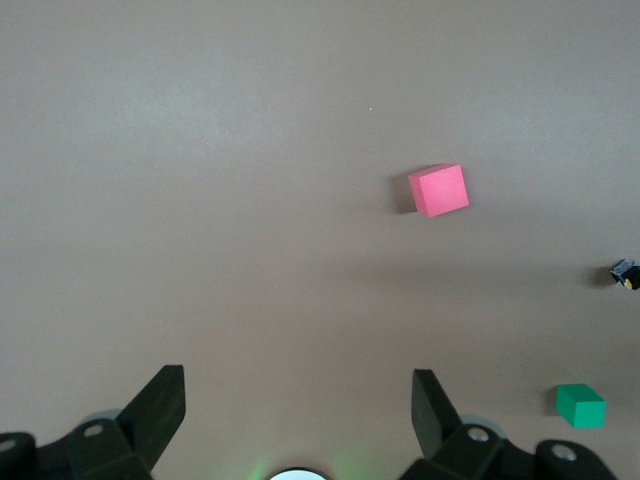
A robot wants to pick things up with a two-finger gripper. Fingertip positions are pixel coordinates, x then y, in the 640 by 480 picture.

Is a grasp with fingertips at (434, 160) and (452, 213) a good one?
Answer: Yes

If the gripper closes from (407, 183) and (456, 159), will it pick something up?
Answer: Yes

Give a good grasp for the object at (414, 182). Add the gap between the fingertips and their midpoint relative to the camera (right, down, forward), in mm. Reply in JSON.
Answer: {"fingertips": [[425, 218], [448, 159]], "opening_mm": 90, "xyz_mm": [166, -80, 568]}

